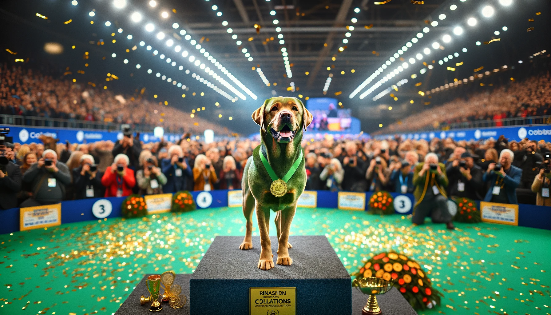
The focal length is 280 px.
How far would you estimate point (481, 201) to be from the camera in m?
6.91

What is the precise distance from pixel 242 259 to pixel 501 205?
6.86 metres

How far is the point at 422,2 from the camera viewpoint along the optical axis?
421cm

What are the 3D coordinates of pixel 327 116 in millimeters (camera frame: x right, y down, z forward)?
(3542, -2823, 19391)

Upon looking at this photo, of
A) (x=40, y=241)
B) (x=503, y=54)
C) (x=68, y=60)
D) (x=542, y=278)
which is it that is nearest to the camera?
(x=542, y=278)

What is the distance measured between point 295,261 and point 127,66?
36.0ft

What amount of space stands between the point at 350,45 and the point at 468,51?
5.50m

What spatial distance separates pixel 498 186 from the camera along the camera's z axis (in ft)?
21.3

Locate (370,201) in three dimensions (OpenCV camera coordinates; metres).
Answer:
(2.56, 1.18, 7.62)

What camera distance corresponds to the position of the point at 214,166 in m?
8.52

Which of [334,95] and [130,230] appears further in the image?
[334,95]

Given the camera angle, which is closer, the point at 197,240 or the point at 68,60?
the point at 197,240

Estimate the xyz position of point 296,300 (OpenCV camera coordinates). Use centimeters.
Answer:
(15, 100, 199)

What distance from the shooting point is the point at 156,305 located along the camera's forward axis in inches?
91.1

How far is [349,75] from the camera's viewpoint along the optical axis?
17.7 m

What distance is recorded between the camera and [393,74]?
568 inches

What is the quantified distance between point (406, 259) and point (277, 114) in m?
2.33

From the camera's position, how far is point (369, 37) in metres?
11.6

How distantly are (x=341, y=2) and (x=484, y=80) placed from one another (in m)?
4.78

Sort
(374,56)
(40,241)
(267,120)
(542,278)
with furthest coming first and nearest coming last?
(374,56)
(40,241)
(542,278)
(267,120)

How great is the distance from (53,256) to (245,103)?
15.2 m

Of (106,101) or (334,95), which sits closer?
(106,101)

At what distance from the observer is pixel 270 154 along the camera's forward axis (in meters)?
2.07
